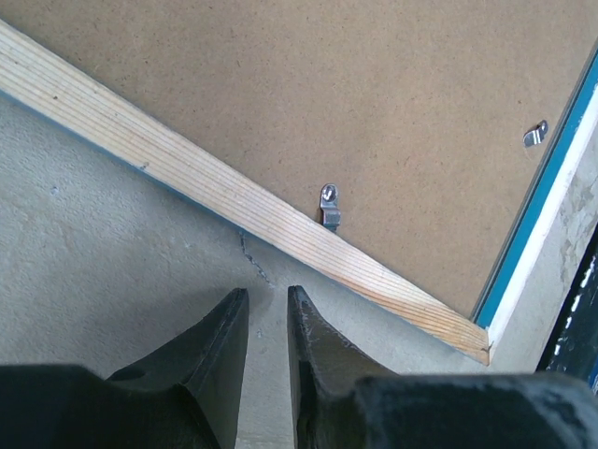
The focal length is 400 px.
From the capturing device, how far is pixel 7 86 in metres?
0.09

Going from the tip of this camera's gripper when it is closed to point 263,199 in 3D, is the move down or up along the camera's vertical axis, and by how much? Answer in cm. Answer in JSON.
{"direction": "up", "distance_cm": 3.4}

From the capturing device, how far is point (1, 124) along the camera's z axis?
0.11m

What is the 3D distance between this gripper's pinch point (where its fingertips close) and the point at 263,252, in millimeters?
17

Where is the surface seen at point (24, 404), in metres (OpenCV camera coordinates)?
(-0.022, 0.014, 0.031)

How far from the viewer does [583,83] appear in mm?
234

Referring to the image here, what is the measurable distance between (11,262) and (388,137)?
0.452ft

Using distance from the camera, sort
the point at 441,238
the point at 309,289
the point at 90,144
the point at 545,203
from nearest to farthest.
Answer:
1. the point at 90,144
2. the point at 309,289
3. the point at 441,238
4. the point at 545,203

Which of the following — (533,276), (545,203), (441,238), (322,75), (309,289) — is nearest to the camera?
(322,75)

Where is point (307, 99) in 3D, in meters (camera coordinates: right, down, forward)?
(0.003, -0.044, 0.142)

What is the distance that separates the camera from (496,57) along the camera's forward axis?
0.19 m

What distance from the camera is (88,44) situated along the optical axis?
0.11m

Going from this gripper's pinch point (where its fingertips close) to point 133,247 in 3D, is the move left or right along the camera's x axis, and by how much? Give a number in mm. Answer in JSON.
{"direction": "left", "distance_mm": 42}

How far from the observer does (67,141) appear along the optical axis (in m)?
0.12

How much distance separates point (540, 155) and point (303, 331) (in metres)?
0.19

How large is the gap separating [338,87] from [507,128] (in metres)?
0.11

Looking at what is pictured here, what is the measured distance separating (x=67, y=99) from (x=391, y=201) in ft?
0.40

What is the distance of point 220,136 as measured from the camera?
12.9cm

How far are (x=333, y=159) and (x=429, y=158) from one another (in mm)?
52

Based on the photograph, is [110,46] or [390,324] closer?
[110,46]

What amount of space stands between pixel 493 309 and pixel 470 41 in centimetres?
13.0

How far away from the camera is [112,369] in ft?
0.43

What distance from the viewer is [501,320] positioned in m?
0.21

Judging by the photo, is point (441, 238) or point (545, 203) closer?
point (441, 238)

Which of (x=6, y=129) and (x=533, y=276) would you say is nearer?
(x=6, y=129)

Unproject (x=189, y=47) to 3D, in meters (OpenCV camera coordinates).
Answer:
(-0.033, -0.053, 0.120)

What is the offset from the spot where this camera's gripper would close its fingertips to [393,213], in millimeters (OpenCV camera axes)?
(52, -31, 25)
